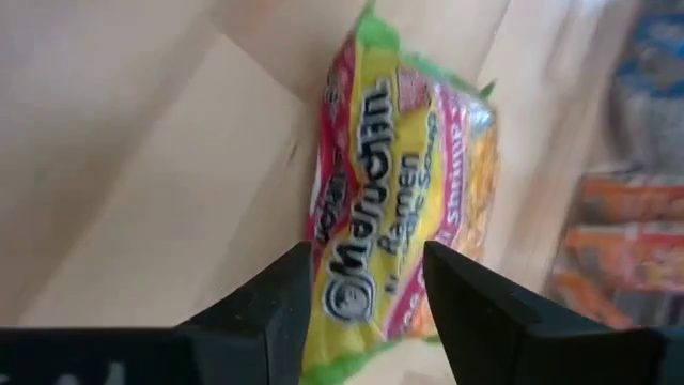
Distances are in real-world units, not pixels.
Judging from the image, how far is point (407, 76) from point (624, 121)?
38.0 centimetres

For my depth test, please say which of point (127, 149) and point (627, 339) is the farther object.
point (127, 149)

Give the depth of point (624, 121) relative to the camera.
37.7 centimetres

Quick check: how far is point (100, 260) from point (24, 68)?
5.7 centimetres

